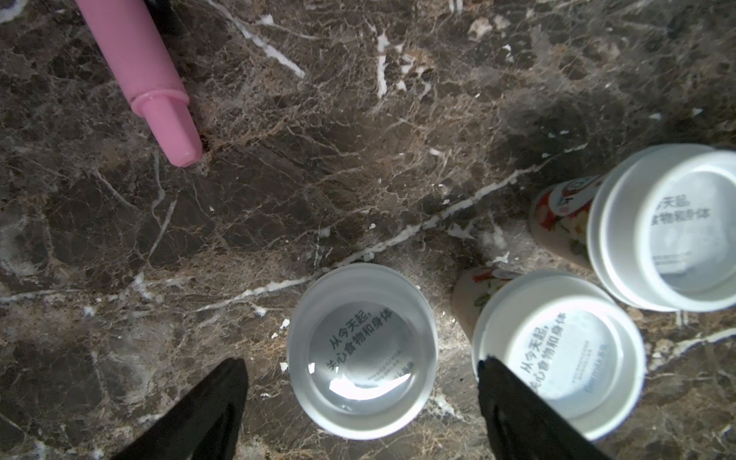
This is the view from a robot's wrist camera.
Q1. What forward distance along the gripper's axis separates the fingertips from the pink slim bottle at (x=121, y=24)? (in m)
A1. 0.115

Q2. The yogurt cup at (x=361, y=347) closer than 0.05 meters to the fingertips? True or false?
A2. true

Q3. How far do I need to slide sideways to line up with the pink slim bottle at (x=121, y=24)? (in m) Use signs: + is right.
A3. -0.136

Q4. Robot, how far up or down in your own frame do you need to shift to line up with the pink slim bottle at (x=121, y=24)? (in m) Positive means down.
A4. -0.116

